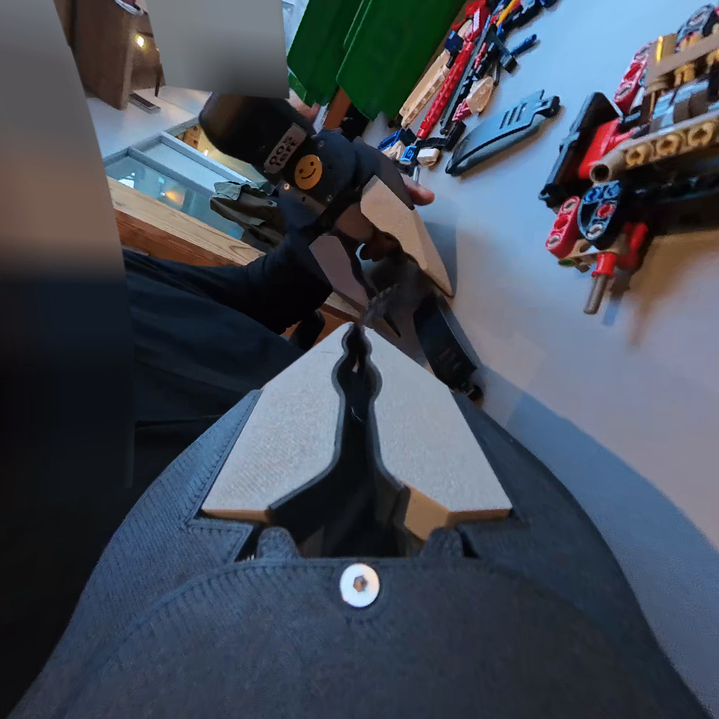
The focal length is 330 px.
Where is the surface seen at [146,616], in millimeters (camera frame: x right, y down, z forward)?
(-31, 37, 46)

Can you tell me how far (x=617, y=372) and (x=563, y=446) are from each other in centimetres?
3.5

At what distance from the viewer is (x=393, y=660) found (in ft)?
0.139

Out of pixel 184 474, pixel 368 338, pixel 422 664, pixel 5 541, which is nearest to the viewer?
pixel 422 664

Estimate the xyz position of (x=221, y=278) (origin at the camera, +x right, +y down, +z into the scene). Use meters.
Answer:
(-0.186, -0.108, 0.436)

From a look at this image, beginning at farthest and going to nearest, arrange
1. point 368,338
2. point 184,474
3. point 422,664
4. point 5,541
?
point 5,541, point 368,338, point 184,474, point 422,664

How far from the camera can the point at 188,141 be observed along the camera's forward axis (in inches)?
195.23

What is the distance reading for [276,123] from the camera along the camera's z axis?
0.207 m

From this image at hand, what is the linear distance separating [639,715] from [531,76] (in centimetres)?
33.1

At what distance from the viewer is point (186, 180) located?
4051mm

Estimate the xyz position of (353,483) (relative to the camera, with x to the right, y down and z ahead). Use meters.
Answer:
(-0.005, 0.092, 0.240)

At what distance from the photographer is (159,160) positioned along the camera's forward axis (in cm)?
410.4

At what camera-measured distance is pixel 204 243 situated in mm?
918

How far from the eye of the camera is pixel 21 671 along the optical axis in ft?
0.485

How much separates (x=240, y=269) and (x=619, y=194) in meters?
0.431

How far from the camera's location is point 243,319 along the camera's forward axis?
36.7 centimetres

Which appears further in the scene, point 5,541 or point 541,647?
point 5,541

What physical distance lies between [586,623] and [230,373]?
0.301 m

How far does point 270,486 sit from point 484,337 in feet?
0.512

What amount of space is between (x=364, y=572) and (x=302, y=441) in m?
0.034

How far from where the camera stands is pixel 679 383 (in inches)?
4.20

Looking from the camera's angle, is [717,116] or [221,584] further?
[717,116]

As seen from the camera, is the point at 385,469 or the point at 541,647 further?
the point at 385,469
